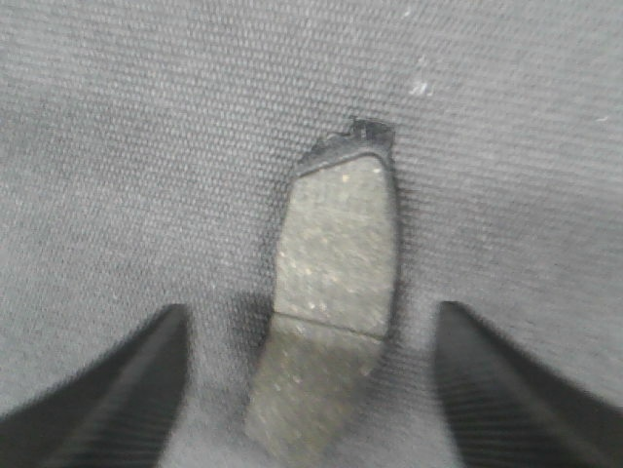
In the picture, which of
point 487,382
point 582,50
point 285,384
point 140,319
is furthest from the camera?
point 140,319

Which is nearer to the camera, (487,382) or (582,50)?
(487,382)

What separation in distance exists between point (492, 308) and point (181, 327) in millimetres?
96

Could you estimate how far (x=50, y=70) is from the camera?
155 mm

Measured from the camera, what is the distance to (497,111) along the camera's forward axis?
13.7cm

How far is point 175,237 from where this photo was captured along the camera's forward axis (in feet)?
0.538

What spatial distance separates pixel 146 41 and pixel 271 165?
53 mm

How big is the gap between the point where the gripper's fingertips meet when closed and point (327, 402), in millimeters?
43

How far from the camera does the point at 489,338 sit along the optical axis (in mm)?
99

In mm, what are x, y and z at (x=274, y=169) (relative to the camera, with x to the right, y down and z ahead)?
(-11, -16, 152)

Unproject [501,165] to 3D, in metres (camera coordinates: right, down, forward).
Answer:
(0.055, -0.016, 0.141)

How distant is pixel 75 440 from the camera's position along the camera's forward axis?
2.55 inches

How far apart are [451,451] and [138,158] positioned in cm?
14.6

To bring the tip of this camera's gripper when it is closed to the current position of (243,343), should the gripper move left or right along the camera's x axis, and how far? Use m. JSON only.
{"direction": "left", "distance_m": 0.024}

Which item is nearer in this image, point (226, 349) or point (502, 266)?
point (502, 266)

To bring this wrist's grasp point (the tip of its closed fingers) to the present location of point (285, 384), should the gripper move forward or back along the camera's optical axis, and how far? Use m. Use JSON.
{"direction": "forward", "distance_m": 0.034}

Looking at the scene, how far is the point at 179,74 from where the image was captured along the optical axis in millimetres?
149

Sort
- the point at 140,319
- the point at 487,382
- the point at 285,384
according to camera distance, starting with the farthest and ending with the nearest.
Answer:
1. the point at 140,319
2. the point at 285,384
3. the point at 487,382

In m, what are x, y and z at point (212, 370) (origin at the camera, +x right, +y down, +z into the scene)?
(-0.036, 0.055, 0.176)

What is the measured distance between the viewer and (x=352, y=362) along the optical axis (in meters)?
0.148

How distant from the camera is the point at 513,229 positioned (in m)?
0.145

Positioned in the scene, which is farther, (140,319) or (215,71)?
(140,319)

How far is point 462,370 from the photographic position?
10.2 cm

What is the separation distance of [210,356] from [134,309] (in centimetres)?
3.2

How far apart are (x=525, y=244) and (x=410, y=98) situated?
5.6 cm

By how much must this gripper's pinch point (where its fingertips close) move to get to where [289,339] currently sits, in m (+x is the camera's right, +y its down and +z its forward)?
(-0.007, 0.008, 0.030)

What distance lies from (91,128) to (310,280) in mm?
87
